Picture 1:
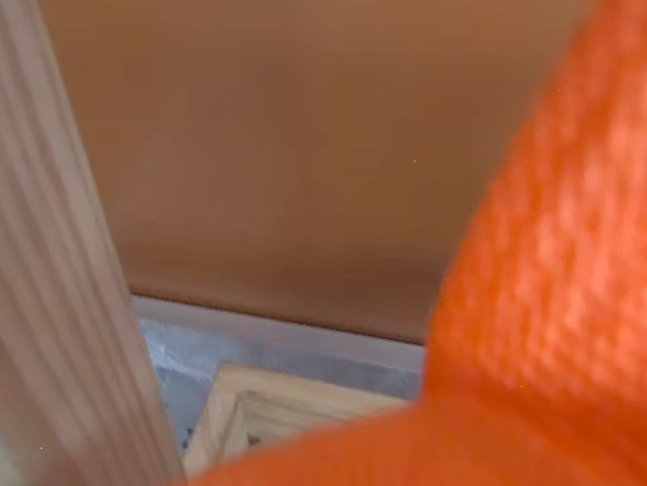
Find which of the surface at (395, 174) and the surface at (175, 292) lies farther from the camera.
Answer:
the surface at (175, 292)
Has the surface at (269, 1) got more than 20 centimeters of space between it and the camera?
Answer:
yep
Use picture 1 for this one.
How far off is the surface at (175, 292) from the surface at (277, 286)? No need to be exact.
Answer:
8 centimeters
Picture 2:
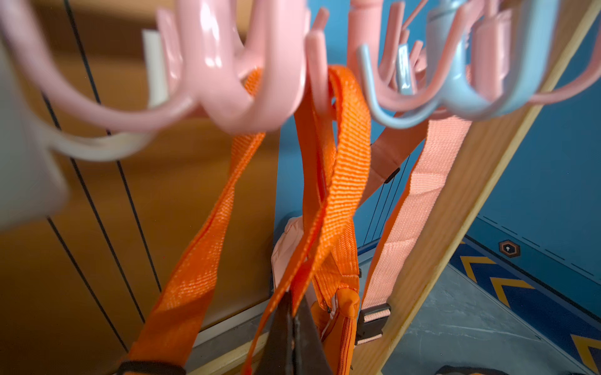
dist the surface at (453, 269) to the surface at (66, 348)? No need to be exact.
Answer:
89 centimeters
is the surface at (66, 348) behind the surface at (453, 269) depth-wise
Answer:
nope
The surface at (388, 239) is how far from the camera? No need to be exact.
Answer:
21 centimeters
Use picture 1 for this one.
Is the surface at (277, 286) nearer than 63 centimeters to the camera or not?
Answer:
yep
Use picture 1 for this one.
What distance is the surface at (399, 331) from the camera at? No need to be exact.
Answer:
41 centimeters
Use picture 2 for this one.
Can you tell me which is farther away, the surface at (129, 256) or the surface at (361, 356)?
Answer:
the surface at (361, 356)
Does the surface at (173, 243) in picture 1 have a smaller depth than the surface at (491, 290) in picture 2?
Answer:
yep
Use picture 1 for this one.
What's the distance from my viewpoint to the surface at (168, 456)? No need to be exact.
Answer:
17 centimeters
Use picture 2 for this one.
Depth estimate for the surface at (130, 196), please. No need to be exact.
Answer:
25 centimeters
